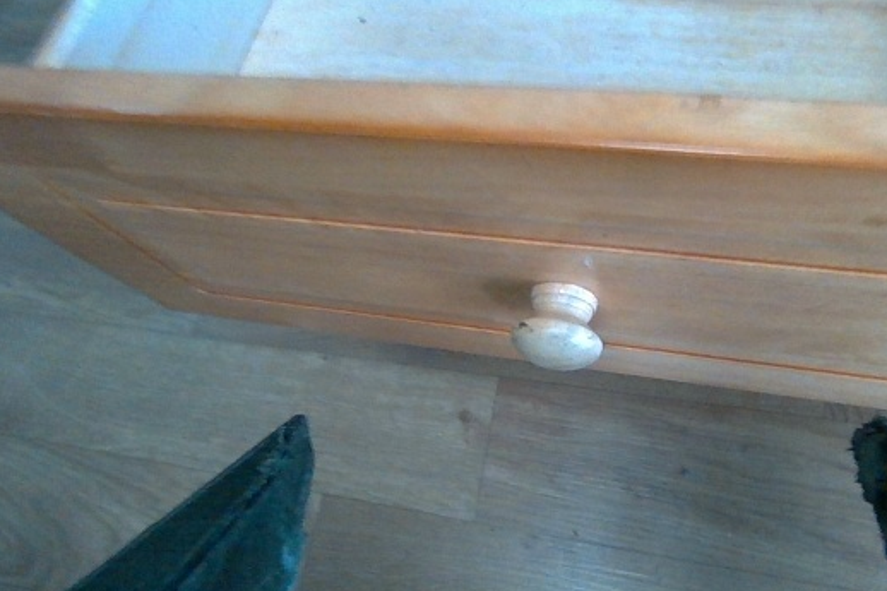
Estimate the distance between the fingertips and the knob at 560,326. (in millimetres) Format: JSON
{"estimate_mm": 76}
